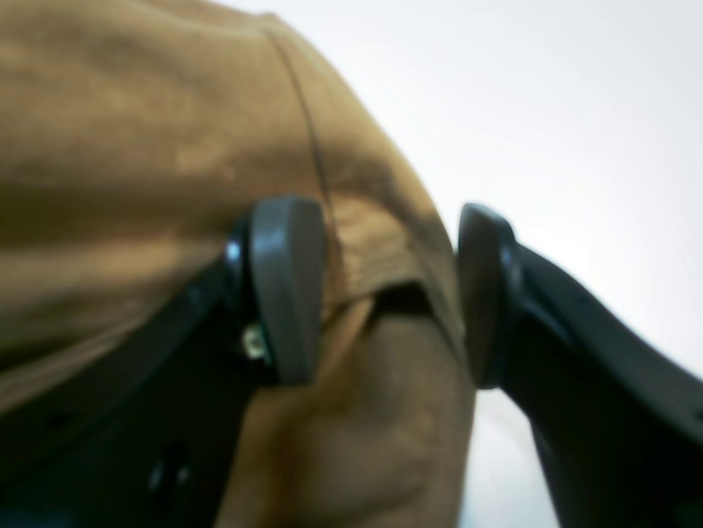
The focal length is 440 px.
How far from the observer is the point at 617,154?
112 mm

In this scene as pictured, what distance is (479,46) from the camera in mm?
113

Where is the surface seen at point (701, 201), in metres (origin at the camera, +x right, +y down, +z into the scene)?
(0.095, -0.017, 0.111)

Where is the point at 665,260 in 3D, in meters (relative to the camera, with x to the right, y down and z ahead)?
(0.083, -0.001, 0.109)

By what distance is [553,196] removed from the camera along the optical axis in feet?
0.36

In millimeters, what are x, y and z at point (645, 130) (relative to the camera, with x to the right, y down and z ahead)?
(80, -36, 113)

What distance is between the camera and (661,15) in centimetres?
11.7

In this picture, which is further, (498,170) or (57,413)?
(498,170)

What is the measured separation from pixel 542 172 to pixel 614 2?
5.5cm

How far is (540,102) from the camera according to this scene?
0.369ft

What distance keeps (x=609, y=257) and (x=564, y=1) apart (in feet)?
0.23

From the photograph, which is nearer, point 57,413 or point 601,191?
point 57,413

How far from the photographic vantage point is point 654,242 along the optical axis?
0.11 metres

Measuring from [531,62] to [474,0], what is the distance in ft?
0.07

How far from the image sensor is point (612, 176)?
0.364ft

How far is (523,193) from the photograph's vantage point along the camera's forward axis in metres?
0.11

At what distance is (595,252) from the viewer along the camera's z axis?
108mm

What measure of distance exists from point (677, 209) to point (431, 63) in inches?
3.00

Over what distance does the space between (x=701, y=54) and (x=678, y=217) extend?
48mm

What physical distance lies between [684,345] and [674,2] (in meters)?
0.10
